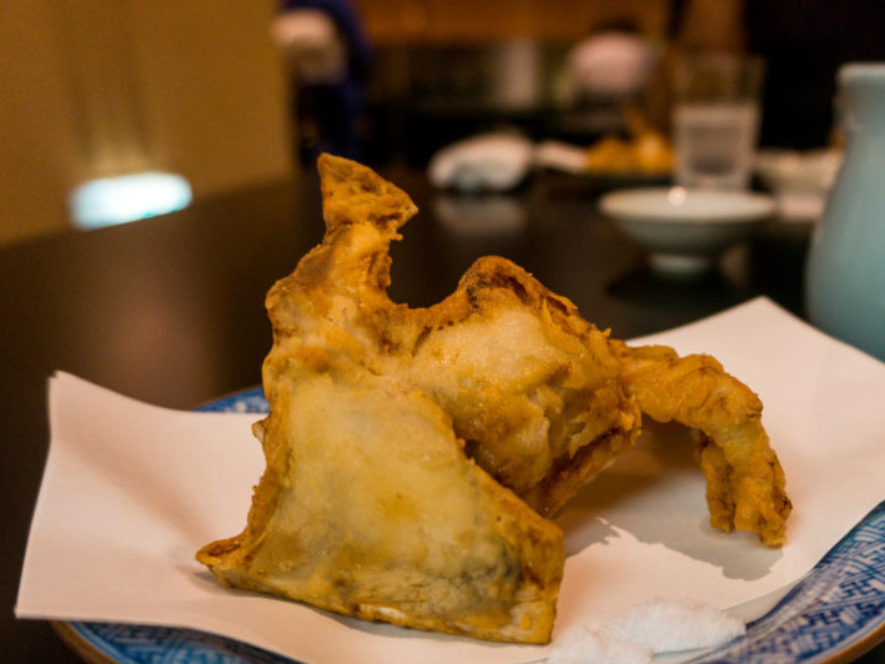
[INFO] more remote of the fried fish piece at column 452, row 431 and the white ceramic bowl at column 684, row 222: white ceramic bowl
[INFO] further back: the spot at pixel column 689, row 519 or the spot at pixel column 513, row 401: spot at pixel column 689, row 519
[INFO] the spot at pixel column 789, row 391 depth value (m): 0.313
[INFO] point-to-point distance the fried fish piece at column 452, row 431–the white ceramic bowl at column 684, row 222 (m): 0.310
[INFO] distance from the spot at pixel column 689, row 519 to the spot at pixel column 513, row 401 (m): 0.062
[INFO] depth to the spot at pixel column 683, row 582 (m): 0.247
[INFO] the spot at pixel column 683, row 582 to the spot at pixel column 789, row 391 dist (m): 0.086
